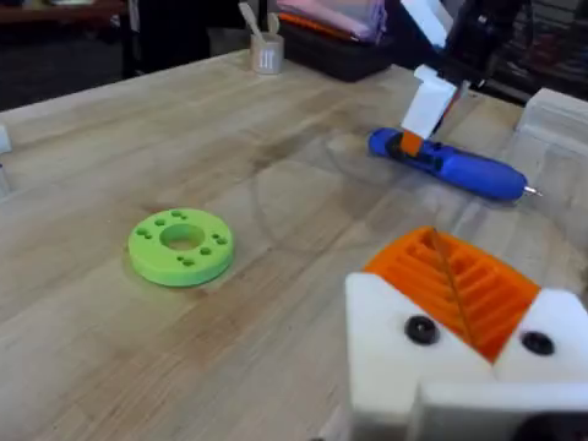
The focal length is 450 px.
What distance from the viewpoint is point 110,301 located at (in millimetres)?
354

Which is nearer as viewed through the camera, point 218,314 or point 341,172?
point 218,314

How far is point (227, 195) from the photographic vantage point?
1.604 feet

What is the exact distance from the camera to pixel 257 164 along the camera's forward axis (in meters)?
0.55

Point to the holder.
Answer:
[586, 130]

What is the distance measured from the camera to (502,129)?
73.3cm

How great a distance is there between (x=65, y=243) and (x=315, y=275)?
0.22 metres

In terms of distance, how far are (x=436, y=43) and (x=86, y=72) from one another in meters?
2.69

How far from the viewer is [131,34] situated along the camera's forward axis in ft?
8.83

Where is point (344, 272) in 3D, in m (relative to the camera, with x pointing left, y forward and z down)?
(-0.047, 0.407, 0.048)

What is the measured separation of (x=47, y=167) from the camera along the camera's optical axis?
49.9cm

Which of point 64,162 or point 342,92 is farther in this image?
point 342,92

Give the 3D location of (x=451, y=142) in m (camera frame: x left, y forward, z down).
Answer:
(-0.240, 0.667, -0.119)

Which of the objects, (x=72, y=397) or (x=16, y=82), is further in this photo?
(x=16, y=82)

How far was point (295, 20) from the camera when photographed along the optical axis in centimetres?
85.0

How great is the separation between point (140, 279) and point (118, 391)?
0.10 metres

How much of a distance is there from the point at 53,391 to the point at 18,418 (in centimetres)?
2.2

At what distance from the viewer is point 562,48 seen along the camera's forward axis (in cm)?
142.5
